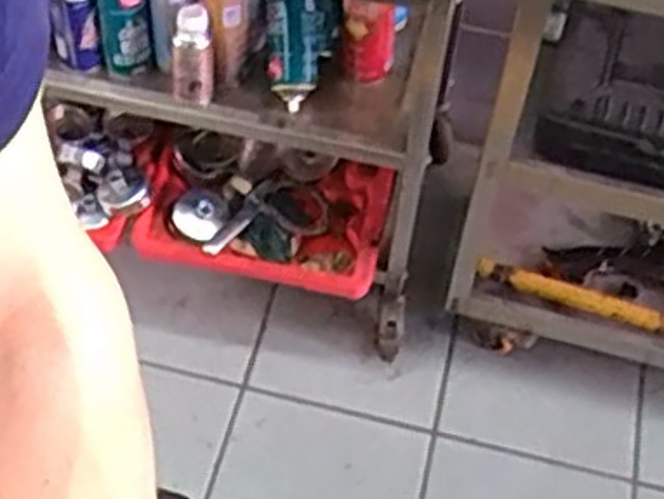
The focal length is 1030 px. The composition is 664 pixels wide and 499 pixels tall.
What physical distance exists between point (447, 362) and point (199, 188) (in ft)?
1.647

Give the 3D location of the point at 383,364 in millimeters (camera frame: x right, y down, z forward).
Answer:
(84, 188, 1699)

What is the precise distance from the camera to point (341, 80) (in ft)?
4.677

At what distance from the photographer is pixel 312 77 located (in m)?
1.354

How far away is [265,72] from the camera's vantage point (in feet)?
4.578

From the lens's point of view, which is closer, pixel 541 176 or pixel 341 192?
pixel 541 176

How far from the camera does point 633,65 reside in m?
1.339

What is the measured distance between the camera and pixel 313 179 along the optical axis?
5.313 feet

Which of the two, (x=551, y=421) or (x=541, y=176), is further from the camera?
(x=551, y=421)

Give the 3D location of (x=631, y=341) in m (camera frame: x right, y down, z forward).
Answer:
(0.456, 0.140, 1.589)

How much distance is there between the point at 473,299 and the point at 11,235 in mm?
1347

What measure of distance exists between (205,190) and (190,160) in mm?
54

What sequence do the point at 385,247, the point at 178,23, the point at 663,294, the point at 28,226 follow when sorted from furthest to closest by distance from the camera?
the point at 663,294 → the point at 385,247 → the point at 178,23 → the point at 28,226

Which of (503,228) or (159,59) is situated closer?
(159,59)

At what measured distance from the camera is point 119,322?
380mm

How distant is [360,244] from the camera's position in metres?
1.549

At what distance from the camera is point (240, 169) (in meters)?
1.608

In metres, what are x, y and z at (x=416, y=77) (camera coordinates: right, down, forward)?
(0.115, -0.235, 1.408)

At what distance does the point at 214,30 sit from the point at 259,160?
343 millimetres

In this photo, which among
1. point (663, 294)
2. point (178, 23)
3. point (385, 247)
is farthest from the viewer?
point (663, 294)

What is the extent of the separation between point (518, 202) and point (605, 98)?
441 millimetres

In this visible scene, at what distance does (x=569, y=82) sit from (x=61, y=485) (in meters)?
1.093

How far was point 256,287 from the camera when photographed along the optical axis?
1779mm
